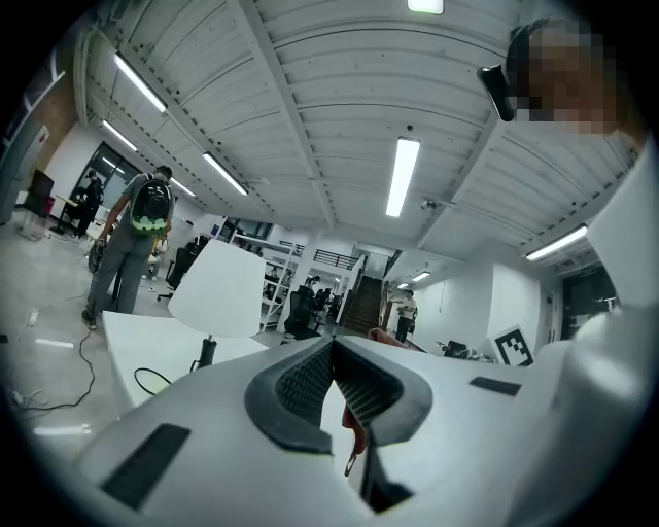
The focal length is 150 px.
the spot at pixel x=247, y=266 camera depth ... 1.1ft
nearer of the spot at pixel x=383, y=170 and the lamp shade @ x=218, y=289 ... The lamp shade @ x=218, y=289
sensor-to-spot at pixel x=392, y=220 distance ... 9.7ft
closest between the spot at pixel x=281, y=180 and the spot at pixel x=441, y=312 ... The spot at pixel x=281, y=180
the spot at pixel x=243, y=150 camera range ... 7.2ft
Distance (the spot at pixel x=243, y=150, the spot at pixel x=392, y=220) ... 10.2ft
range to the spot at pixel x=207, y=210 ... 15.0ft
